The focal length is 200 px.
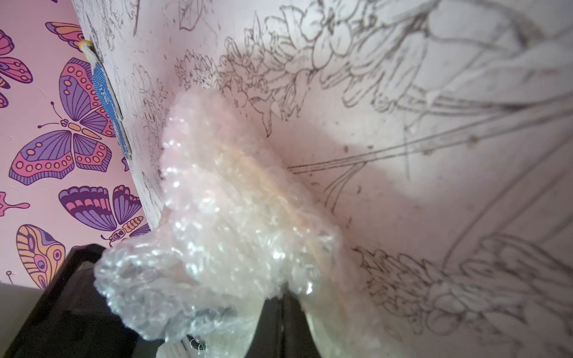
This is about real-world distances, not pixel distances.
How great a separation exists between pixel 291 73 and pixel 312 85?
0.011 metres

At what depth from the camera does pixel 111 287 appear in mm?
96

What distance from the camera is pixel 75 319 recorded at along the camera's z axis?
0.103 m

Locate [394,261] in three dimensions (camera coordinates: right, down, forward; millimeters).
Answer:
(38, 27, 69)

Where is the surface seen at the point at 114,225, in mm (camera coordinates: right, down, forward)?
(-481, 134, 578)

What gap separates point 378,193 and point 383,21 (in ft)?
0.149

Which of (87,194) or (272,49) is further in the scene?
(87,194)

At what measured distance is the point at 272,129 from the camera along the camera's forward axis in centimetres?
9.3

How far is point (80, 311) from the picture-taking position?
0.343 feet

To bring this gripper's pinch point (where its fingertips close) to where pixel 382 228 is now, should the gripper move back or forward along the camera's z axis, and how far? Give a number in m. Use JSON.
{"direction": "back", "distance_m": 0.027}

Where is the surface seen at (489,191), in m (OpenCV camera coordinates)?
(0.049, 0.003, 0.047)

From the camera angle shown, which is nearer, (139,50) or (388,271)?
(388,271)

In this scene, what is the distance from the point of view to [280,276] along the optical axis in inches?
3.15

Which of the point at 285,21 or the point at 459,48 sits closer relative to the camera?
the point at 459,48

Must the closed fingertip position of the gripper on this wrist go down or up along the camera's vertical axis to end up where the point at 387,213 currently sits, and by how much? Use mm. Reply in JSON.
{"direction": "up", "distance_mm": 39}

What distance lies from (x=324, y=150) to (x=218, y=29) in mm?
82

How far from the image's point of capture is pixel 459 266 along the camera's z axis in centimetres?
5.5

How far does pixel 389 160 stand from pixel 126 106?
410mm

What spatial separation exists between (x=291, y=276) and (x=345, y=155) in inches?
1.87

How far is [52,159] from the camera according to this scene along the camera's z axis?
1.588 feet

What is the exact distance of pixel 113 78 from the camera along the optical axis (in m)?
0.341

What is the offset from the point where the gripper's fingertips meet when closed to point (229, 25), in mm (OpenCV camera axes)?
(-26, -117, 1)

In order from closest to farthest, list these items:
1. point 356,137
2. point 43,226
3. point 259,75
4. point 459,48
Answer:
point 459,48 → point 356,137 → point 259,75 → point 43,226

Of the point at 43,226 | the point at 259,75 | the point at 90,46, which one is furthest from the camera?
the point at 43,226

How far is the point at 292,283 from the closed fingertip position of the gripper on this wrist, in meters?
0.021

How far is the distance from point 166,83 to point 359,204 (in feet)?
0.603

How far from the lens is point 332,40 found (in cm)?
6.3
